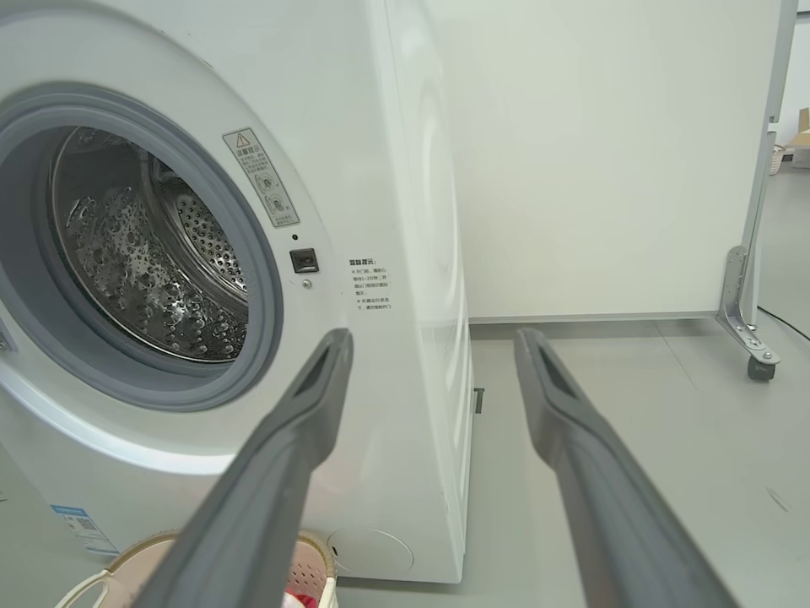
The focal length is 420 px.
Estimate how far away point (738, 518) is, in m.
0.52
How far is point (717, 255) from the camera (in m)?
0.80
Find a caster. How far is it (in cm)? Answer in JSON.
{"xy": [760, 370], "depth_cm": 72.5}
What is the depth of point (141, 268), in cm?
49.0
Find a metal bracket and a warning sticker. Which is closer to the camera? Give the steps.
Metal bracket: pixel (731, 317), depth ≈ 83.1 cm
Warning sticker: pixel (370, 279), depth ≈ 30.5 cm
Depths: 30.5 < 83.1
Answer: warning sticker
